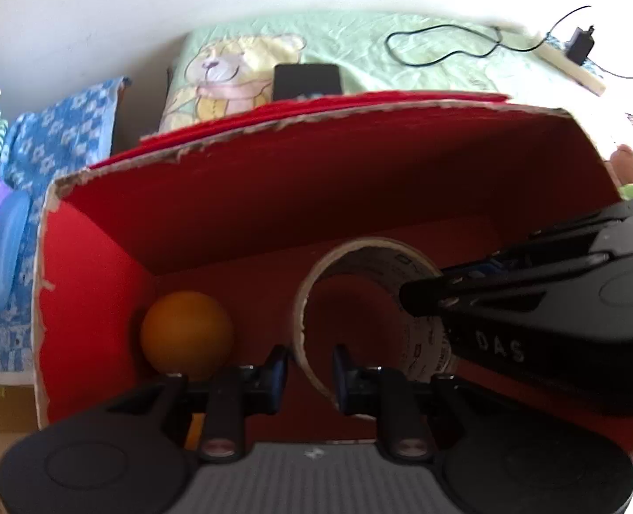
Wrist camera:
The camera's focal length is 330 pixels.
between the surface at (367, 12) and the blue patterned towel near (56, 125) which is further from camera the surface at (367, 12)
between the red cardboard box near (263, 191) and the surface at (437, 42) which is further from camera the surface at (437, 42)
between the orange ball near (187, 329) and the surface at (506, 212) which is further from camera the surface at (506, 212)
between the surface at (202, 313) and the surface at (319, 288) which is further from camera the surface at (319, 288)
